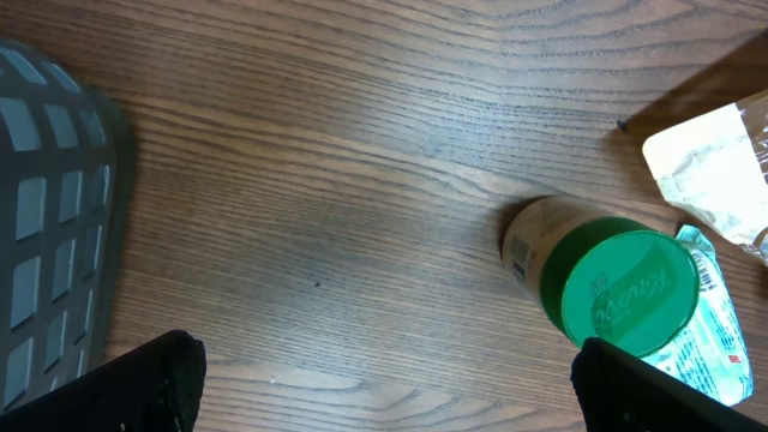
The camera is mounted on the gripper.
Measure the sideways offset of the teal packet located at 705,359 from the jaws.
Approximately 20.6 centimeters to the right.
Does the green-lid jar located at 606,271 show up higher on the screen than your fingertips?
Yes.
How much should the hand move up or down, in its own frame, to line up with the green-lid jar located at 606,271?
It's 2.7 centimeters down.
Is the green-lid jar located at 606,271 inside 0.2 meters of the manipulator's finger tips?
Yes
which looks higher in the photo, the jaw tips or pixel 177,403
The jaw tips are higher in the photo.
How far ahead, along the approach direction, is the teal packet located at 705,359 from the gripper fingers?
That'd be 11.2 centimeters.
